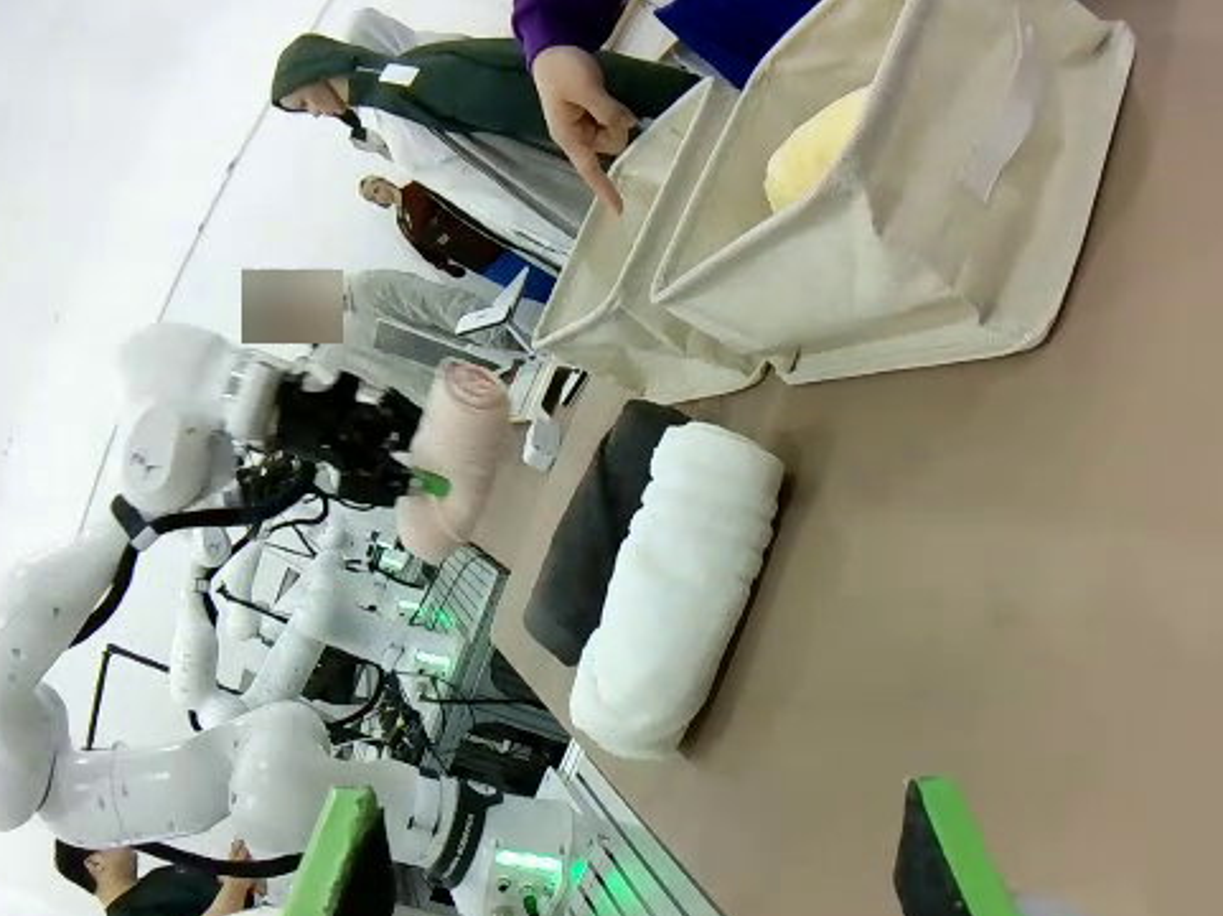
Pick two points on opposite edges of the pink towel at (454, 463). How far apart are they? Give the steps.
Physical size: about 7.8 cm
Edges: (411, 450), (491, 475)
Size in the image = sqrt((491 - 411)^2 + (475 - 450)^2) = 84 px
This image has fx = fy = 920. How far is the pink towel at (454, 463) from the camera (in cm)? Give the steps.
Distance from the camera = focal length * physical size / size in the image = 920 * 7.8 / 84 = 85.4 cm
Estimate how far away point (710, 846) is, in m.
0.511
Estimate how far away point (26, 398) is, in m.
4.288
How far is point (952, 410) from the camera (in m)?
0.455
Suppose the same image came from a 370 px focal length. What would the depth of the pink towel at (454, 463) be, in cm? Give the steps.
Distance from the camera = focal length * physical size / size in the image = 370 * 7.8 / 84 = 34.4 cm
